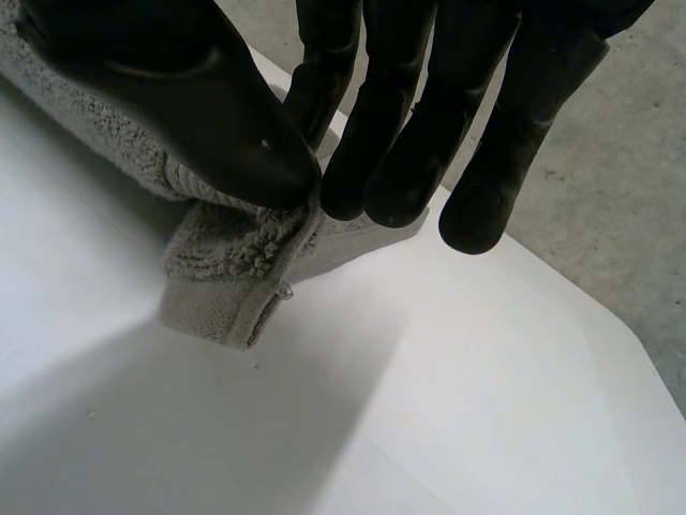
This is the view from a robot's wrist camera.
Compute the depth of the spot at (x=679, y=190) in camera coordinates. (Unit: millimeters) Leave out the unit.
566
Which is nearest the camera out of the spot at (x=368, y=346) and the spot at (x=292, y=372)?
spot at (x=292, y=372)
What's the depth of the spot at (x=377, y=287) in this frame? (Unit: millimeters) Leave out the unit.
281
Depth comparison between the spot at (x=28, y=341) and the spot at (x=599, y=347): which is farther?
spot at (x=599, y=347)
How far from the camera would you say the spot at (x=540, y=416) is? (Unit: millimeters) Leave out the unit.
270
